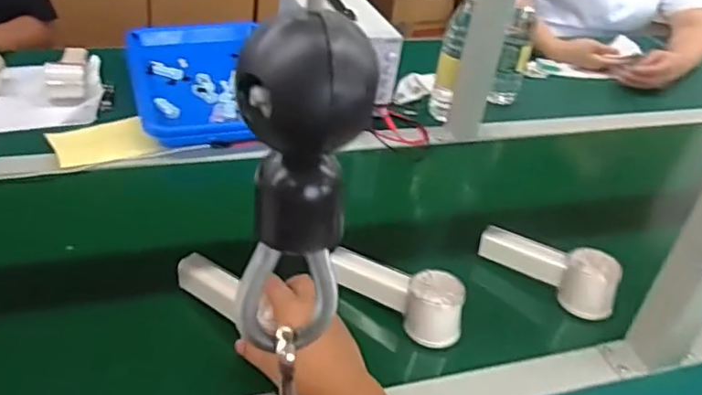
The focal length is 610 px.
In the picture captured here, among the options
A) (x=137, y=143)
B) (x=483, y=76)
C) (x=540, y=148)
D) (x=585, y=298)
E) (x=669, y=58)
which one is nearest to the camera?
(x=585, y=298)

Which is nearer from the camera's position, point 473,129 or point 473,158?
point 473,129

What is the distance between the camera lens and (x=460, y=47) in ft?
3.02

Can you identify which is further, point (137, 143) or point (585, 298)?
point (137, 143)

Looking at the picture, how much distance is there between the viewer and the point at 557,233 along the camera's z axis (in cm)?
137.5

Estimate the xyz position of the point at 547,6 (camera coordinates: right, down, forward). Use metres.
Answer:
(0.434, -0.427, 1.357)

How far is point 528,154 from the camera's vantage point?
4.372ft

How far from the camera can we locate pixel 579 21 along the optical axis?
4.535 feet

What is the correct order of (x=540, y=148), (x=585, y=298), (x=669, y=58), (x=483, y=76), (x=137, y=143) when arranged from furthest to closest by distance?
1. (x=540, y=148)
2. (x=669, y=58)
3. (x=483, y=76)
4. (x=137, y=143)
5. (x=585, y=298)

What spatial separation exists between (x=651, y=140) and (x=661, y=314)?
75.9 cm

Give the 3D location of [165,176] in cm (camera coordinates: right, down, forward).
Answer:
(-22.8, -2.8, 73.9)

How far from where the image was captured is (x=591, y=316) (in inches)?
27.07

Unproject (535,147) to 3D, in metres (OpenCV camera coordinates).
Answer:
(0.388, -0.111, 1.326)

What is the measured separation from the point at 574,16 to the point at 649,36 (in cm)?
19.1

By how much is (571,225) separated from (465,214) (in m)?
0.27

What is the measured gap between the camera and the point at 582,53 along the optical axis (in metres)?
1.22

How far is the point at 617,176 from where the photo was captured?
131.4 cm

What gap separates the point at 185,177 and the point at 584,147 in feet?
2.93

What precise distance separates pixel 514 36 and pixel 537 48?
0.26 meters

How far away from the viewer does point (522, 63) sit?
1036 mm

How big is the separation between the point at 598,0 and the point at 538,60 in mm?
281

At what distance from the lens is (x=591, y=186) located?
4.367 ft

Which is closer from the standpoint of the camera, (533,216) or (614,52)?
(614,52)
